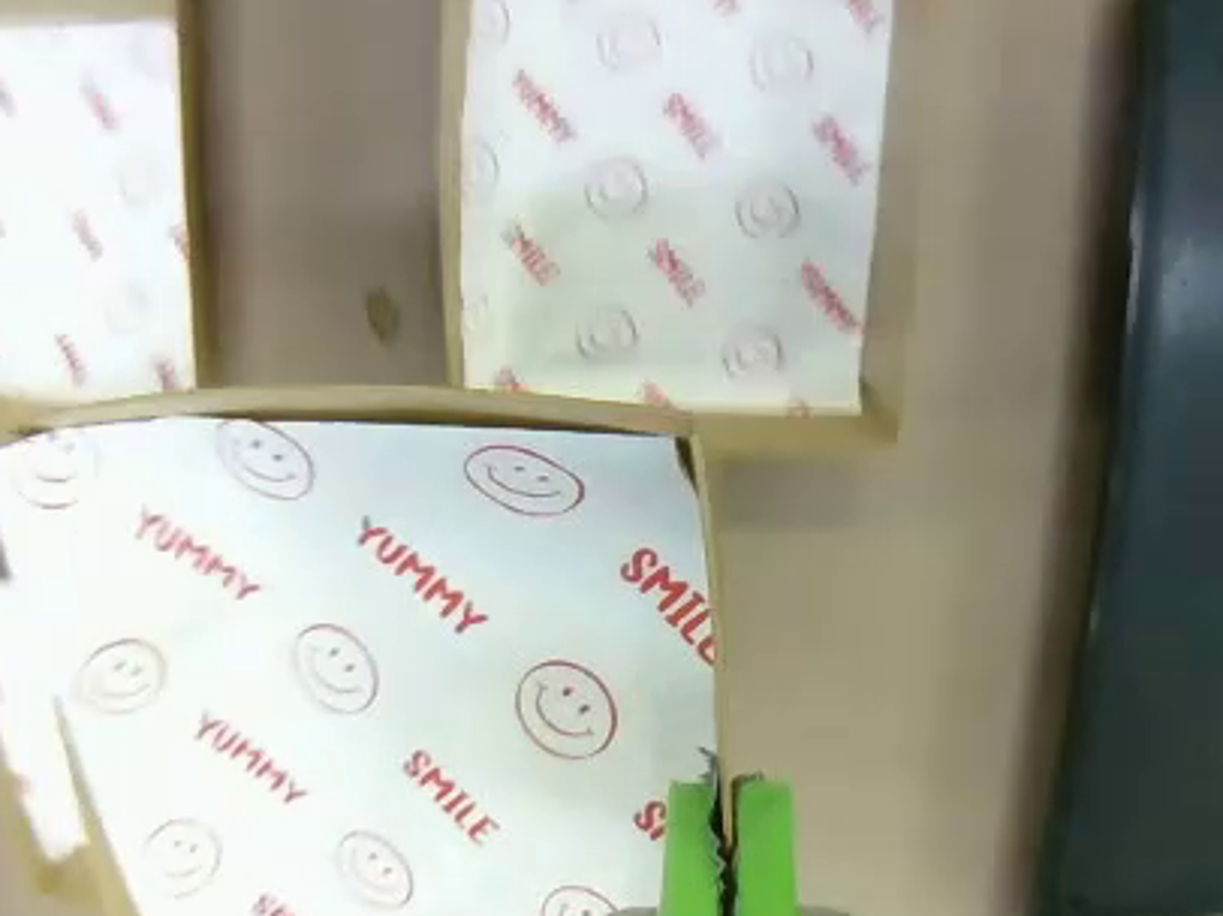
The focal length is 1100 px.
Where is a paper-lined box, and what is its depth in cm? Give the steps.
Location: (682, 173)
Opposite edges: (440, 176), (916, 191)
Size in pixels = √((916 - 440)² + (191 - 176)²) = 476 px
Physical size ≈ 14.3 cm
Distance = focal length × physical size / size in pixels = 1100 × 14.3 / 476 = 33.0 cm
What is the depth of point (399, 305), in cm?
32.9
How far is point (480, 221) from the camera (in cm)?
31.4
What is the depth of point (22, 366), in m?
0.335
